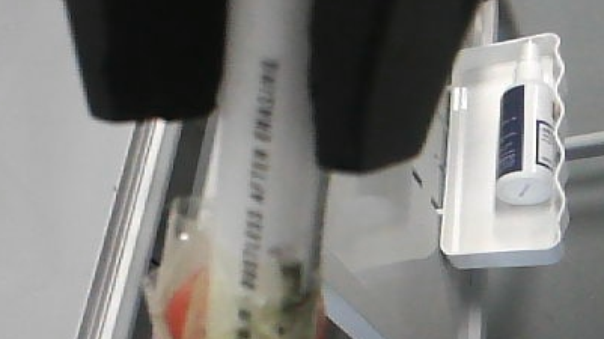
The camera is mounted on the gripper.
Query: What's the z-distance of the small white tray seen at [503, 225] from the camera (millimeters)? Just the number.
Result: 553
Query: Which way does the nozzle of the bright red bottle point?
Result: The bottle is white, not red.
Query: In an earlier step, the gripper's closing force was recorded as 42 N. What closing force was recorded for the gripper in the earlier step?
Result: The recorded closing force was 42 N.
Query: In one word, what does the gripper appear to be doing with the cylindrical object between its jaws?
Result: Holding
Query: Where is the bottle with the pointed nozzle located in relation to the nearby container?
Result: The bottle is in the tray with the wavy edge.
Query: quick check: the bottle seen at [526, 134] or the thing seen at [255, 238] closer to cam?
Result: thing seen at [255, 238]
